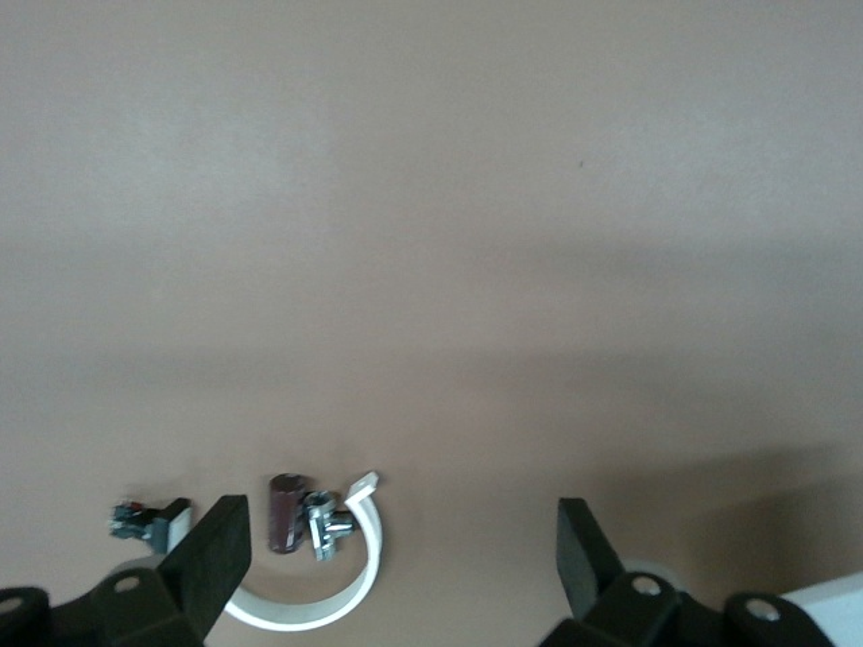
vertical error from the gripper's centerline to the white curved clip at (264, 613), wrist view:
Down by 22.1 cm
camera depth of the white curved clip at (264, 613):
46.8 cm
the white curved clip at (264, 613) left/right of gripper:
Left
